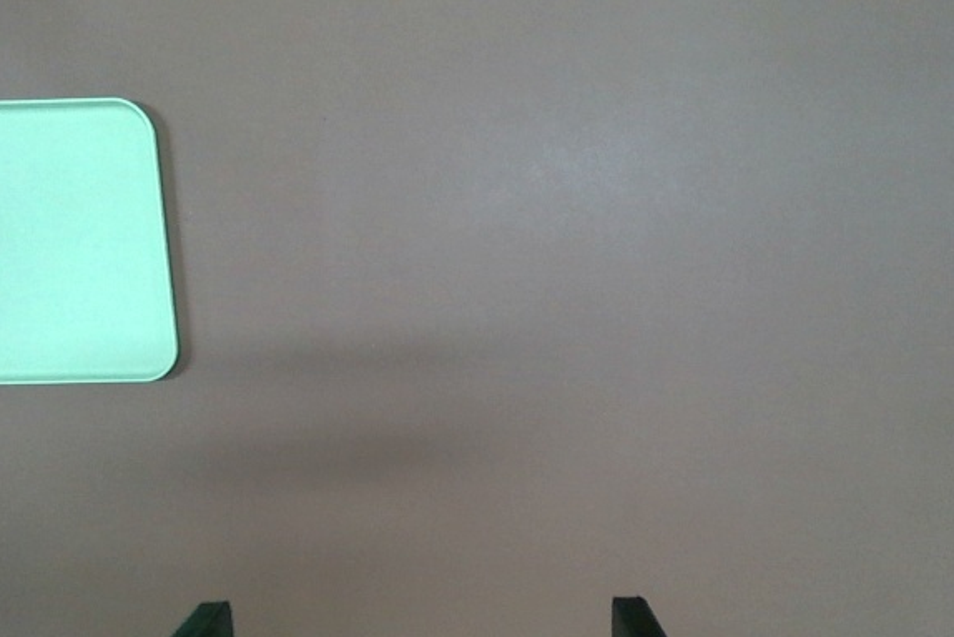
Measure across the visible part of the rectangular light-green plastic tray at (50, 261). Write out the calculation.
Real size ≈ 27.0 cm
Edges: (48, 99), (54, 381)
Size in the image = √((54 - 48)² + (381 - 99)²) = 282 px
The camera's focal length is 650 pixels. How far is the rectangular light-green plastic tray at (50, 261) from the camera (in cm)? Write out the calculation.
Depth = focal length × real size / size in the image = 650 × 27.0 / 282 = 62.2 cm
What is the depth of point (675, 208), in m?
0.60
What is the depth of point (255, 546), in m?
0.68
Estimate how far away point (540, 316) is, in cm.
62.4
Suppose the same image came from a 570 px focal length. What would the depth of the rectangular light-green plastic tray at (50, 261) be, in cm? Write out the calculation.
Depth = focal length × real size / size in the image = 570 × 27.0 / 282 = 54.6 cm
